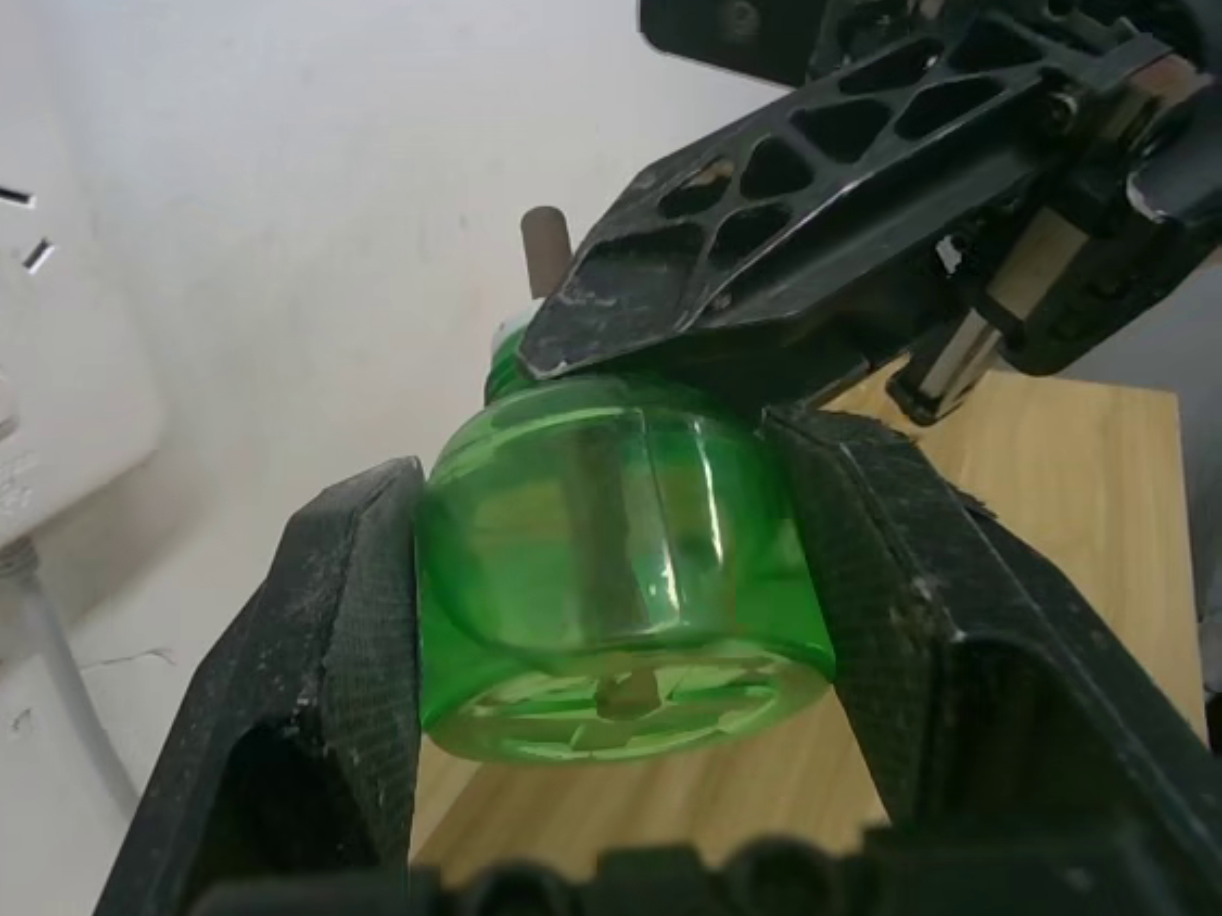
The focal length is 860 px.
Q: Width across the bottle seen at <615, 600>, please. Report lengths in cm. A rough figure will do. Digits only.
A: 4
